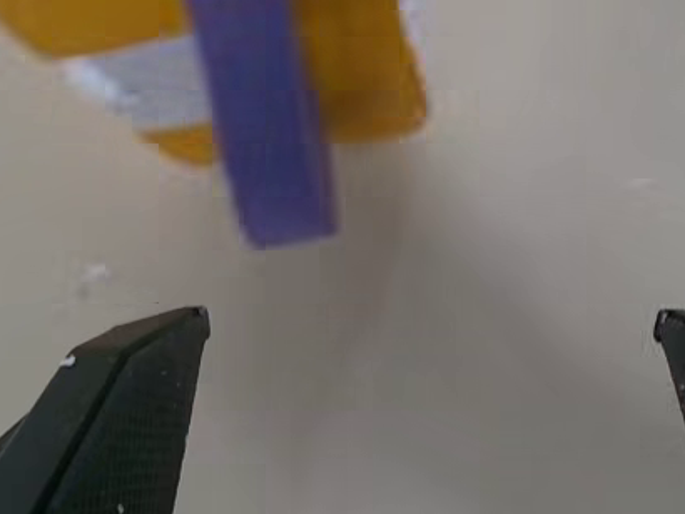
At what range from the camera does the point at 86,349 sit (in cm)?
7.8

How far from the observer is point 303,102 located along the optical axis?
0.467 ft

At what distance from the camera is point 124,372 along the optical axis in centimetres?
7.4

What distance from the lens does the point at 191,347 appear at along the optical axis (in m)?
0.10

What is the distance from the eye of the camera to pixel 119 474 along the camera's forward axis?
0.07 metres

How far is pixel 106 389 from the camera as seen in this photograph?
0.233 ft

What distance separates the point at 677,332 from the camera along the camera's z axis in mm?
94
